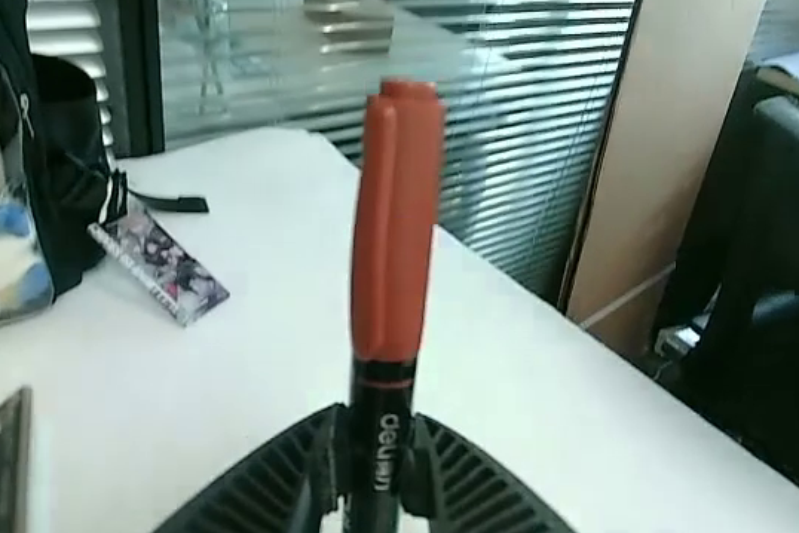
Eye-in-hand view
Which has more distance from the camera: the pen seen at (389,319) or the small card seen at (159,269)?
the small card
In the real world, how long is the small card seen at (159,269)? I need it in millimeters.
90 millimeters
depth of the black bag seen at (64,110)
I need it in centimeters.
41.8 centimeters
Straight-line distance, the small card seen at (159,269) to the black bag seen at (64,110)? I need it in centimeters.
11.6 centimeters
